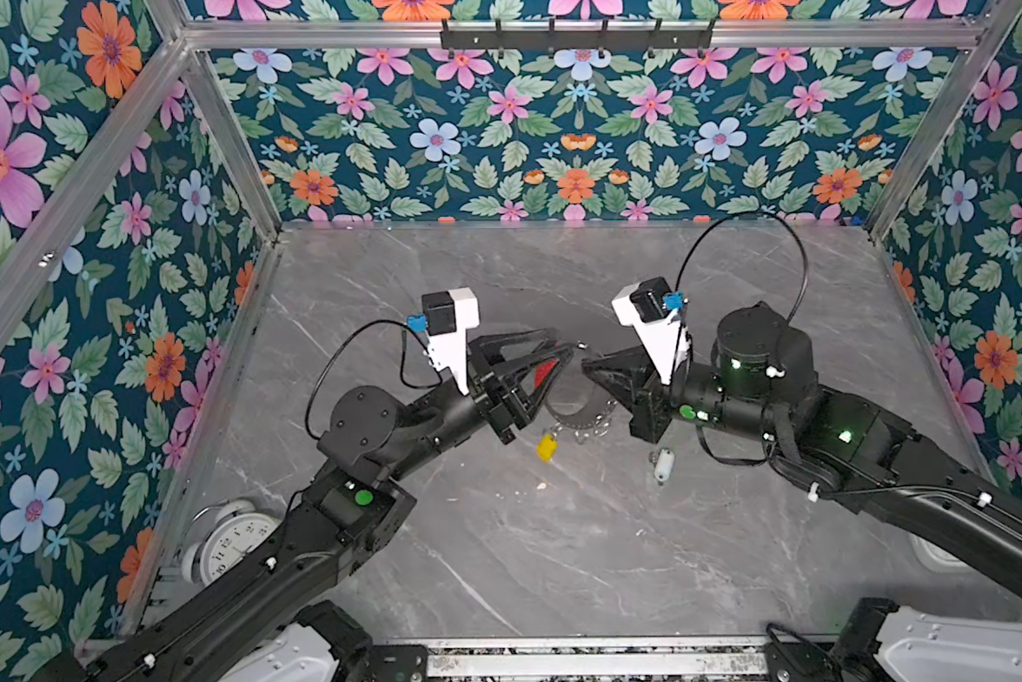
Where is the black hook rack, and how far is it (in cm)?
(499, 39), 93.6 cm
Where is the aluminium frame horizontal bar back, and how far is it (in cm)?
(198, 37), 94.5 cm
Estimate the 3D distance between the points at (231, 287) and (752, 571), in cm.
96.9
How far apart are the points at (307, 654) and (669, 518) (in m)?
0.48
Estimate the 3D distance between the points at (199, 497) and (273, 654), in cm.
40.2
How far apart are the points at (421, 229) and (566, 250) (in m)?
0.29
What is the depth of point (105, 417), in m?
0.83
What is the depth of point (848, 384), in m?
1.02
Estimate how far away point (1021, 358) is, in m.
0.92
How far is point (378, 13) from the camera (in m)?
0.94
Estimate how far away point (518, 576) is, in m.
0.83
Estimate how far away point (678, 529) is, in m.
0.87
